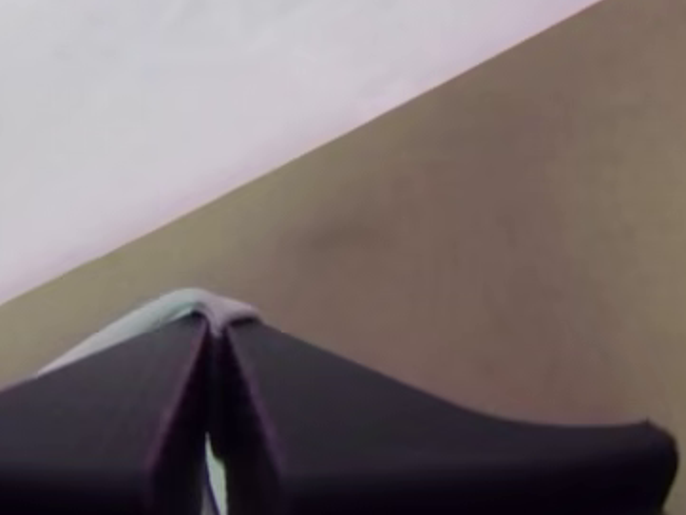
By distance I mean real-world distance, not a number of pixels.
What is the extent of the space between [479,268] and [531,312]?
23 mm

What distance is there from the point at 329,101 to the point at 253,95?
3.1 centimetres

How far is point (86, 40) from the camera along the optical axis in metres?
0.207

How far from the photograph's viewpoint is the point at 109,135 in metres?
0.243

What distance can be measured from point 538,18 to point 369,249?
0.390 ft

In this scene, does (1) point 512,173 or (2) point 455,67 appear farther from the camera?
(2) point 455,67

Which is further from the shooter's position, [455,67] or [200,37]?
[455,67]

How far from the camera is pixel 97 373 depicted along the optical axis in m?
0.069

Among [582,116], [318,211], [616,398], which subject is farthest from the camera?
[318,211]

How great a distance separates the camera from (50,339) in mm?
258

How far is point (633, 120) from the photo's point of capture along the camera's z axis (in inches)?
8.14

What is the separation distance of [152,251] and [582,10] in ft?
0.650

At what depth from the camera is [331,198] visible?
239 mm

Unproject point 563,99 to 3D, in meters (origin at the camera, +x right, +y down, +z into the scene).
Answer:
(0.080, -0.053, 0.220)

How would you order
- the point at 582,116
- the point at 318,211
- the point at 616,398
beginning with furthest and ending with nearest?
1. the point at 318,211
2. the point at 582,116
3. the point at 616,398

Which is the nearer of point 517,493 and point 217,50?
point 517,493

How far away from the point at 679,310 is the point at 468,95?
11.0cm

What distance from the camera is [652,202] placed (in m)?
0.194

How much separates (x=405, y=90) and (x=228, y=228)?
8.9 cm

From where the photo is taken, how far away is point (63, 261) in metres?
0.281

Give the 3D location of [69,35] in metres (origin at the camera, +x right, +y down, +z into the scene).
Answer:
(-0.094, -0.077, 0.203)

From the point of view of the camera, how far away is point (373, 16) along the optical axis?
237mm

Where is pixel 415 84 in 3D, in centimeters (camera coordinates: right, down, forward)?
(3.0, -6.8, 25.5)
